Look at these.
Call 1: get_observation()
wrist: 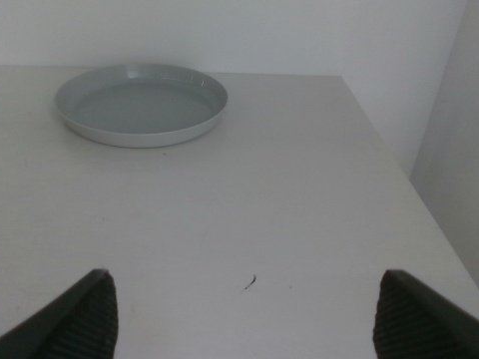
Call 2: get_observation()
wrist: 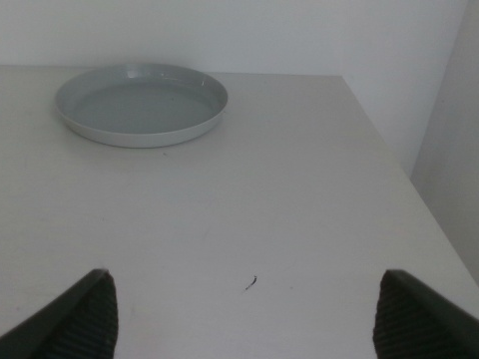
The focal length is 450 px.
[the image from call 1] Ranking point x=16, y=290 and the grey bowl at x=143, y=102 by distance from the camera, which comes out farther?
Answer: the grey bowl at x=143, y=102
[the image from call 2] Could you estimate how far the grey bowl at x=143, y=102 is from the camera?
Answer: That's 52.6 cm.
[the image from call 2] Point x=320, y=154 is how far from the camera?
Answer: I'd say 45.5 cm.
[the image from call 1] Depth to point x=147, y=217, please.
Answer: Maybe 36.1 cm.
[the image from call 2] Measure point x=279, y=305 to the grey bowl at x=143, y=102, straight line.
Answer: That's roughly 31.9 cm.
